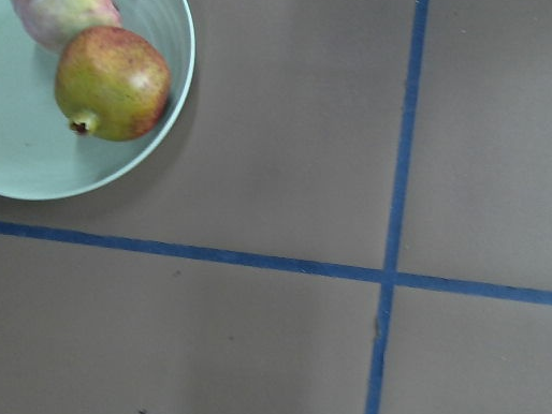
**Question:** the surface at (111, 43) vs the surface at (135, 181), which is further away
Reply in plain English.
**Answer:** I think the surface at (135, 181).

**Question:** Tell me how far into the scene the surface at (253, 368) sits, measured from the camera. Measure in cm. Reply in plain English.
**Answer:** Somewhere near 37.0 cm.

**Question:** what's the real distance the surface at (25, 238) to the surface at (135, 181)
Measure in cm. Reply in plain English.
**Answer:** Roughly 10.2 cm in a straight line.

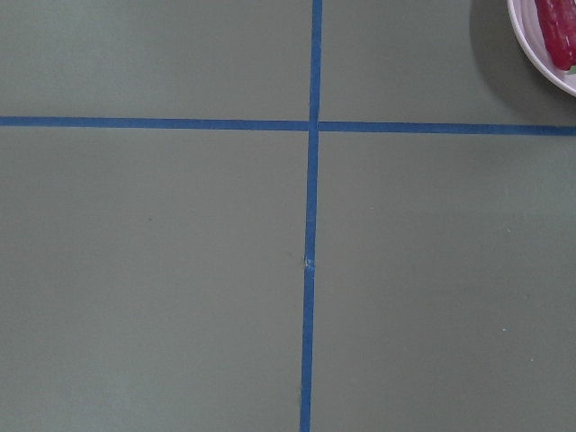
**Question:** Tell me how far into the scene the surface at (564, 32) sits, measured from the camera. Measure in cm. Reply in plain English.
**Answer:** Somewhere near 37.2 cm.

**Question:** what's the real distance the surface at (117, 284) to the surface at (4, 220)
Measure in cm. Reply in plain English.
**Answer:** Roughly 13.2 cm in a straight line.

